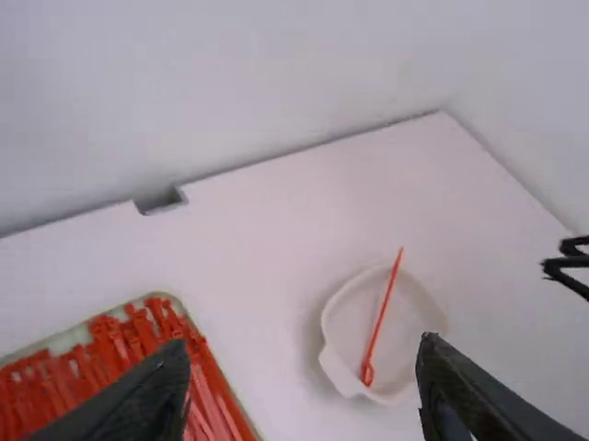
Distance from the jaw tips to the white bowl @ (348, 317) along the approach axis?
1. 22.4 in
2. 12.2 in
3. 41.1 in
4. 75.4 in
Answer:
2
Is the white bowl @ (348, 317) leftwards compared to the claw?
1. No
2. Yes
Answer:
1
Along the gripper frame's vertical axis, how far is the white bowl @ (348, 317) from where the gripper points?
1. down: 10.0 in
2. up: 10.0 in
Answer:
1
